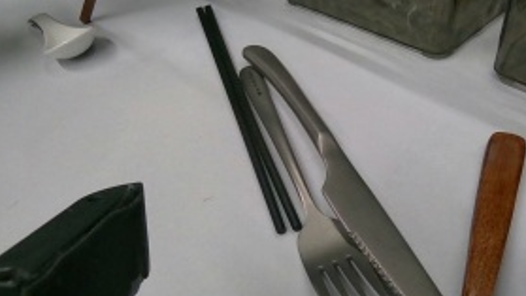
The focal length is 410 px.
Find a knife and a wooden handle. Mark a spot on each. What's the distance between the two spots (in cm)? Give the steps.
Knife: at (378, 238), depth: about 16.4 cm
Wooden handle: at (485, 227), depth: about 15.7 cm
Gap in the image plane: about 4.0 cm
Depth gap = 16.4 - 15.7 = 0.7 cm
Total distance = sqrt(gap in the image plane^2 + depth gap^2) = sqrt(4.0^2 + 0.7^2) = 4.1 cm
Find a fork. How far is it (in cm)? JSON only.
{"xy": [332, 261], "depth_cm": 16.4}
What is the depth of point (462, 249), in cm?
15.9
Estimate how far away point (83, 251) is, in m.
0.07
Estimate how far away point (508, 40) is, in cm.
20.1
